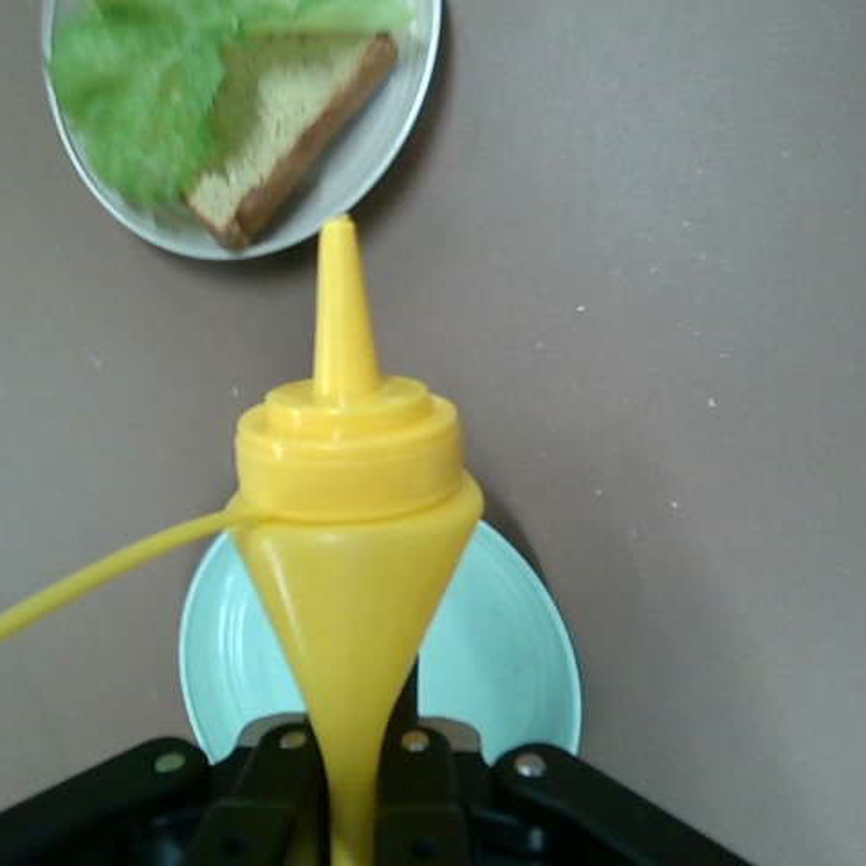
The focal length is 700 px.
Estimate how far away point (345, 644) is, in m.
0.11
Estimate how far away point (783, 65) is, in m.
0.28
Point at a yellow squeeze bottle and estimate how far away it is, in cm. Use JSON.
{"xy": [354, 479], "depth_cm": 10.8}
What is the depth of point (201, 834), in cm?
8.9
